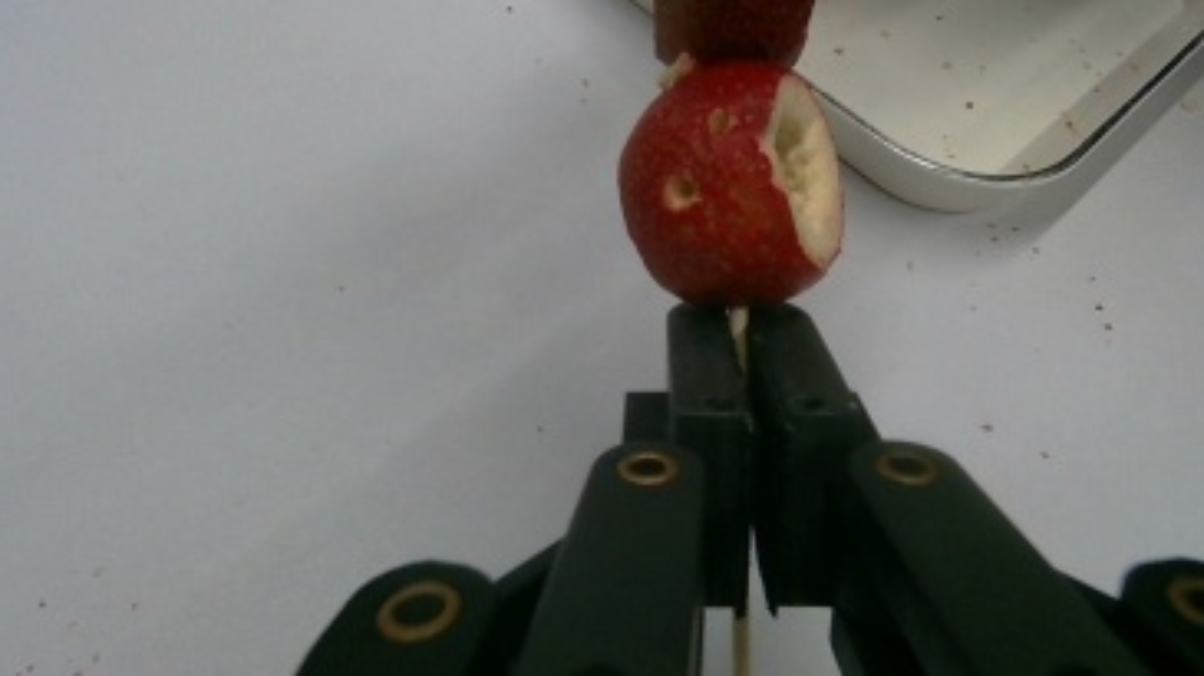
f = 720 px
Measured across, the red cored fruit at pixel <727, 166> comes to 2.6 cm.
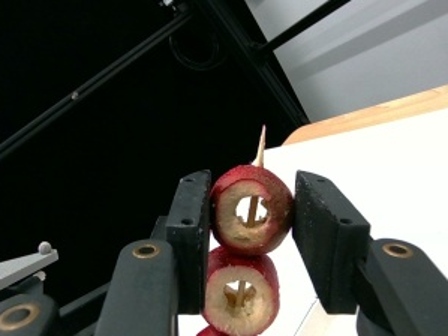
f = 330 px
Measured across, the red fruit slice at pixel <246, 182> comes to 2.2 cm.
